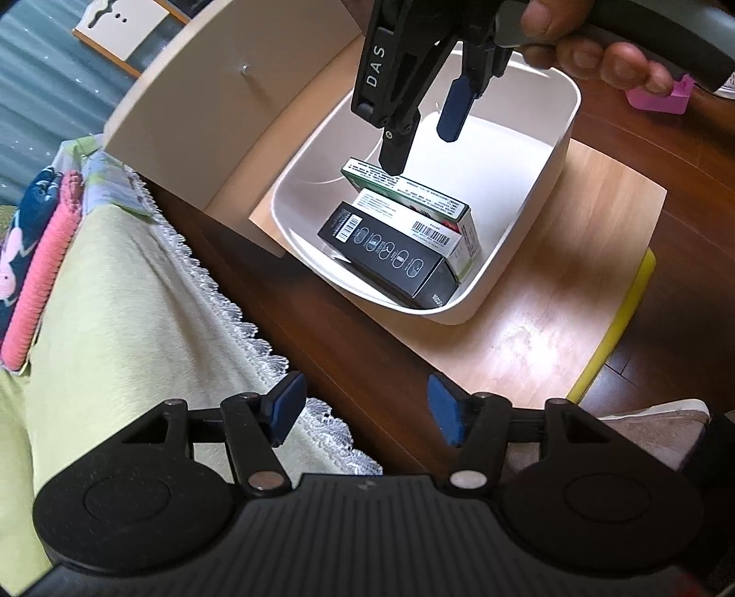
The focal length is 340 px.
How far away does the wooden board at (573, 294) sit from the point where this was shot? 11.6 inches
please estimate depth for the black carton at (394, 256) 11.5 inches
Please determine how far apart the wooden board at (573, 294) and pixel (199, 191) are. 19.4 inches
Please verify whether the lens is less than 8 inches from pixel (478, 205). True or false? false
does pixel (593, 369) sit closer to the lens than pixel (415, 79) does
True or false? false
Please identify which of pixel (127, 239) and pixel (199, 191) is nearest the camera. pixel (199, 191)
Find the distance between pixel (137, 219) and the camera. 27.1 inches
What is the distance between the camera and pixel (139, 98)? 11.9 inches
